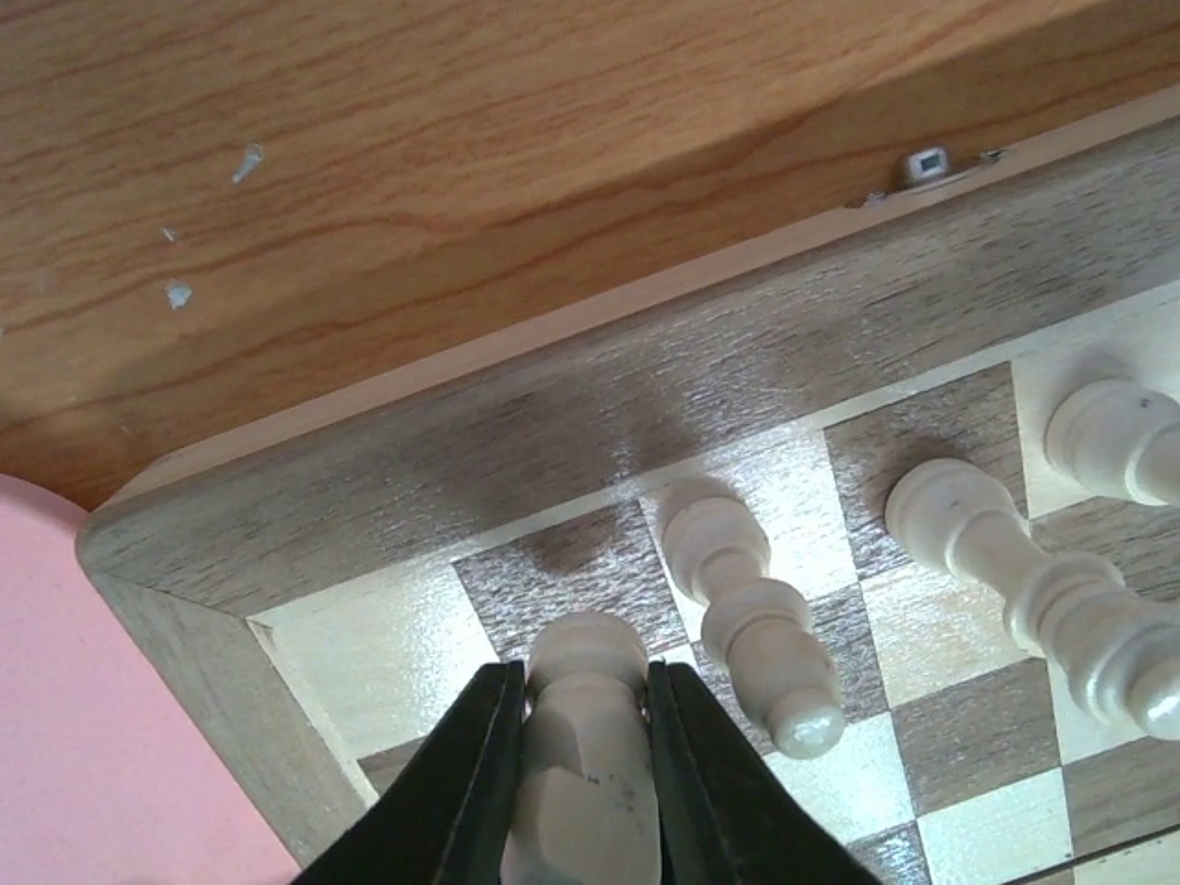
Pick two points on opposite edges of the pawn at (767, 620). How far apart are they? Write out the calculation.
Physical size ~ 1.4 cm
Opposite edges: (711, 654), (803, 600)
Apparent size = sqrt((803 - 711)**2 + (654 - 600)**2) = 107 px
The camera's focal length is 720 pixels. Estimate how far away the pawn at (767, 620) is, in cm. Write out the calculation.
Distance = focal length * physical size / apparent size = 720 * 1.4 / 107 = 9.4 cm
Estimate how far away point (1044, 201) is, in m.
0.102
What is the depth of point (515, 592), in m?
0.116
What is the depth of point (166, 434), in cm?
12.5
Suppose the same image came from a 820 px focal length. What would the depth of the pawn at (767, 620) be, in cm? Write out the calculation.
Distance = focal length * physical size / apparent size = 820 * 1.4 / 107 = 10.7 cm
